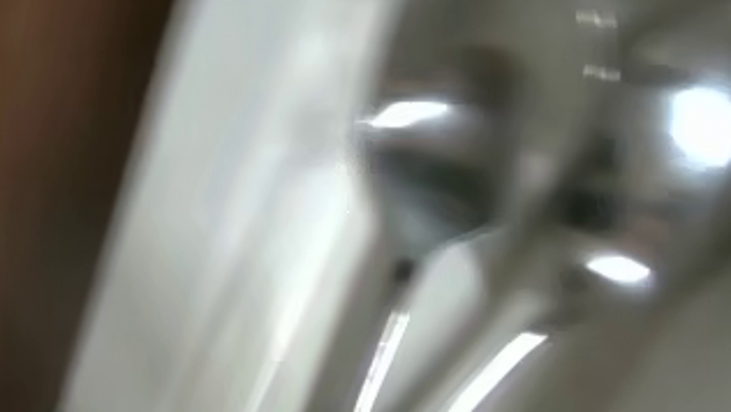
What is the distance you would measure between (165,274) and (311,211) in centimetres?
5.0

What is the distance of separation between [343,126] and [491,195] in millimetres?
35

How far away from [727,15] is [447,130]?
0.178 ft

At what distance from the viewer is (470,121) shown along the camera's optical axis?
0.149 metres

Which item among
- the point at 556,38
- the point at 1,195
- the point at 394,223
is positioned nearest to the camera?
the point at 556,38

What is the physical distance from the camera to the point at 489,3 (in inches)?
5.60

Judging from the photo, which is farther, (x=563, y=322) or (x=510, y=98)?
(x=563, y=322)

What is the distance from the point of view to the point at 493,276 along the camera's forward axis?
6.73 inches

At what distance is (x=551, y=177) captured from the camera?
153 millimetres

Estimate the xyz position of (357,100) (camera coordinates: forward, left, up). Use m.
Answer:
(0.159, 0.002, 0.022)

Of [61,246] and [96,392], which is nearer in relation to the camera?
[96,392]

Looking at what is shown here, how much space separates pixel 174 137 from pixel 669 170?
94 mm

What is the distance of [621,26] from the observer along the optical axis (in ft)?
0.480

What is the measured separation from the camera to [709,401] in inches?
5.85

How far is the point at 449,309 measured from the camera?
17.6 centimetres

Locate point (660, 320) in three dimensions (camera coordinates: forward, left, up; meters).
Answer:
(0.165, -0.061, -0.024)

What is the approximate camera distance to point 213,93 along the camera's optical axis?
0.119 m

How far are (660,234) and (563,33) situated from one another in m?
0.045

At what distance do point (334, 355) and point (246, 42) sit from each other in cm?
9.5

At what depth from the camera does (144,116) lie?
0.176m

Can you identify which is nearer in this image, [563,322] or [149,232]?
[149,232]

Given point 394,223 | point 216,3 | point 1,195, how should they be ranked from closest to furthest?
point 216,3, point 394,223, point 1,195

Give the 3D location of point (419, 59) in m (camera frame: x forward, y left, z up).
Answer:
(0.148, -0.010, 0.029)
